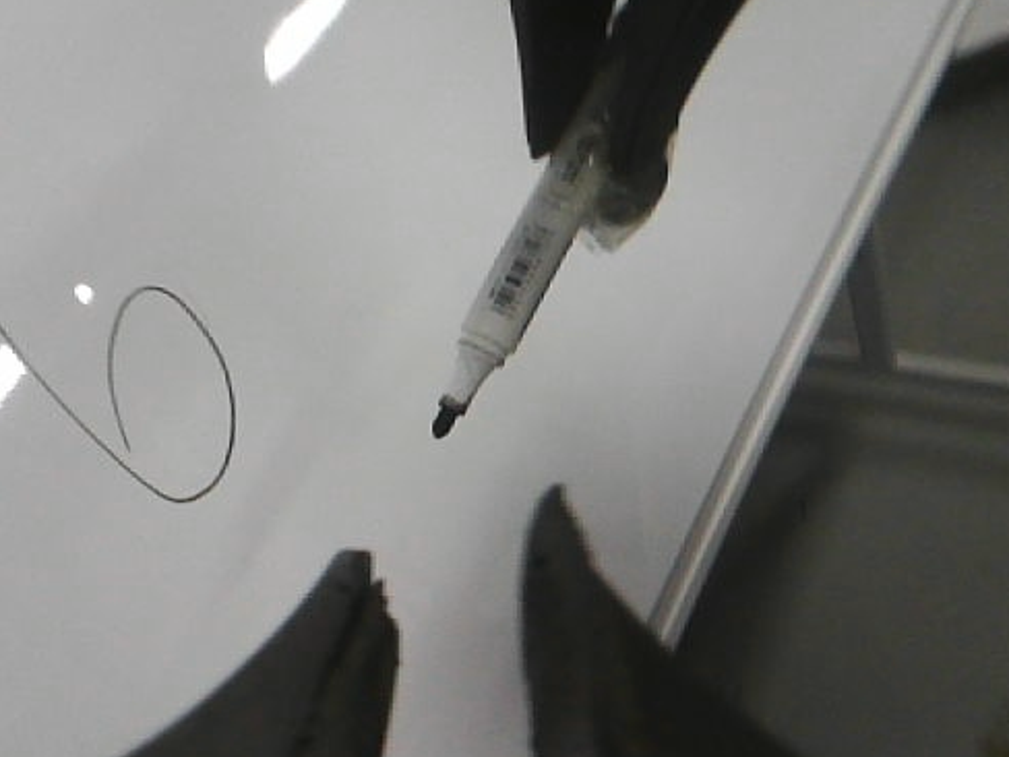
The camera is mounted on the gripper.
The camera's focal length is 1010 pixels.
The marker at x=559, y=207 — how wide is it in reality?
I'd say 14 mm.
